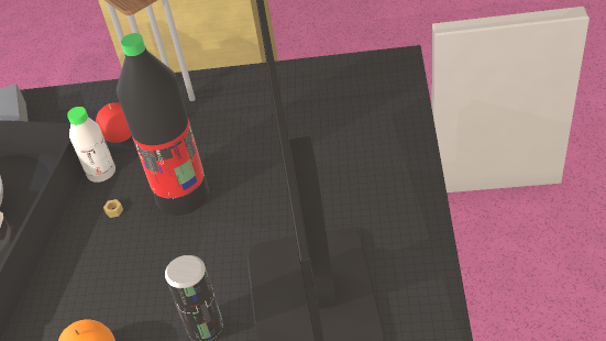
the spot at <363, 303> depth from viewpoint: 3.7ft
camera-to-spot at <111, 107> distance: 4.6ft
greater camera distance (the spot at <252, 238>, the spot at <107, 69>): the spot at <107, 69>
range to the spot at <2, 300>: 3.8ft
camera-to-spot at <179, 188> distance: 4.1ft
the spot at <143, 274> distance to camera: 4.0ft
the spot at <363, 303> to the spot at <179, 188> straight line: 1.1ft
